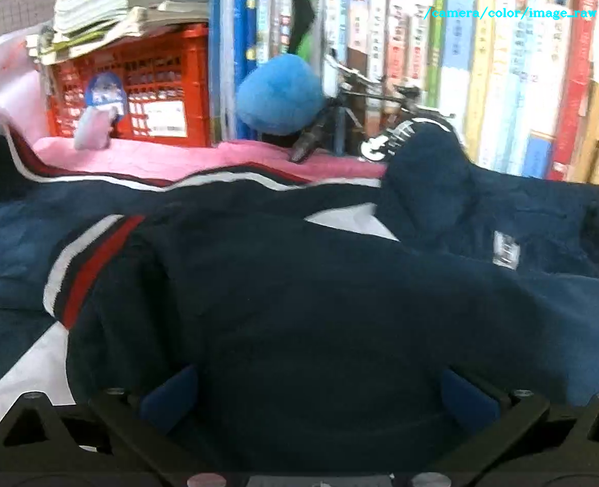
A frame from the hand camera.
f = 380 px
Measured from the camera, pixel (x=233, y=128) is 0.391 m away.
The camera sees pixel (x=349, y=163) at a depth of 0.331 m.
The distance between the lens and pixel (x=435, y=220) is 0.212 m.
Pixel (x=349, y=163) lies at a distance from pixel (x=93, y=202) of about 0.220 m.
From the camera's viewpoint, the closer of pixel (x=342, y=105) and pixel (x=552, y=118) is pixel (x=552, y=118).
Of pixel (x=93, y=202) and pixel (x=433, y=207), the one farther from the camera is pixel (x=93, y=202).
